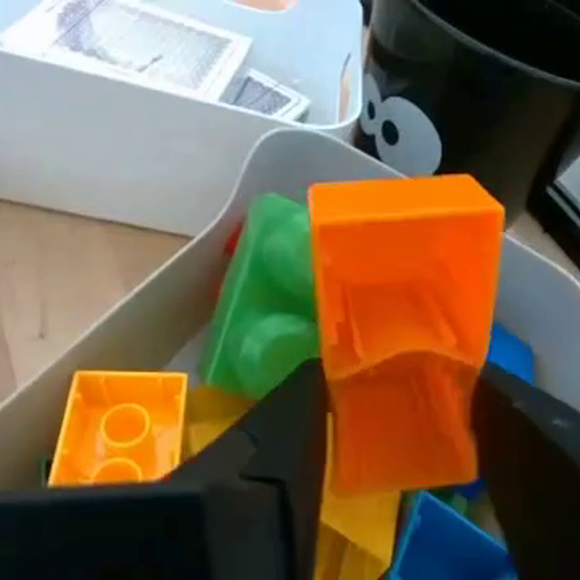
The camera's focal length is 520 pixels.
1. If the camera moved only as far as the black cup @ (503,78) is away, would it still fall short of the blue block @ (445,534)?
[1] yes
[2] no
2
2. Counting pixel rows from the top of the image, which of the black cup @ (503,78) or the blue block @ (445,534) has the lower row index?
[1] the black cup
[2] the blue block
1
